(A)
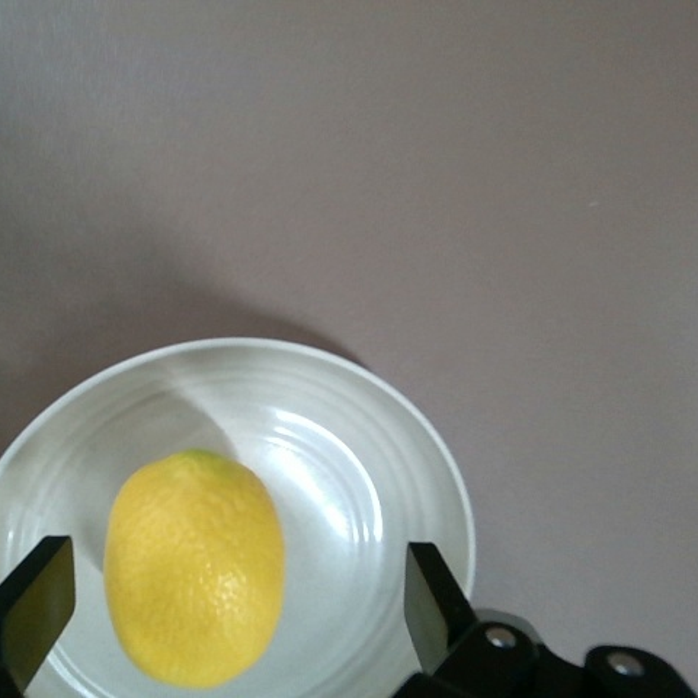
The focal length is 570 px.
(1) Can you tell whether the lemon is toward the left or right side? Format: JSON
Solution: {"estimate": "left"}
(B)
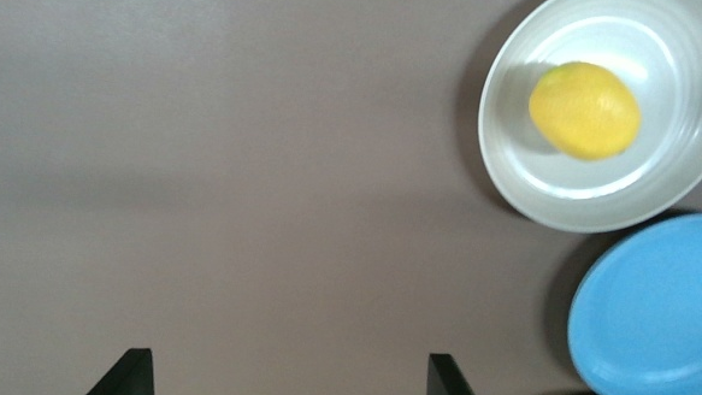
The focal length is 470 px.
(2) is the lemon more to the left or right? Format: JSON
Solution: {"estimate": "right"}
